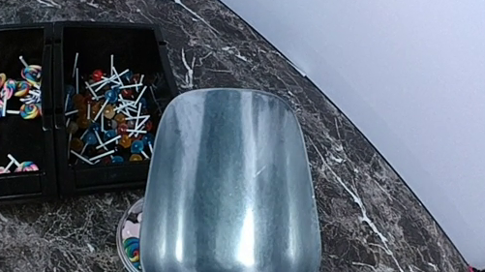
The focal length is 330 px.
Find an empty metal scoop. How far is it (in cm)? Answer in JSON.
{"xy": [231, 209], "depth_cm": 11.4}
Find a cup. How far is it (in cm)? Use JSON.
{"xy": [128, 238], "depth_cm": 27.2}
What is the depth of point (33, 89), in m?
0.313
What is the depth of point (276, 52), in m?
0.552
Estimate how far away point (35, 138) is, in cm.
30.2
